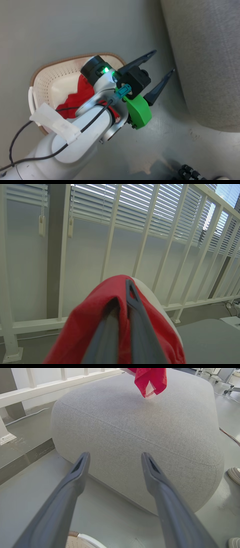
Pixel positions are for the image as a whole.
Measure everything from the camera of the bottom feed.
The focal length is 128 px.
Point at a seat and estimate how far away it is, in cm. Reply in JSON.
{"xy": [140, 429], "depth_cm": 32.9}
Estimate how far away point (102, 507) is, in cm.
49.1
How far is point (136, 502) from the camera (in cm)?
41.5
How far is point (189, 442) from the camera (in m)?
0.30
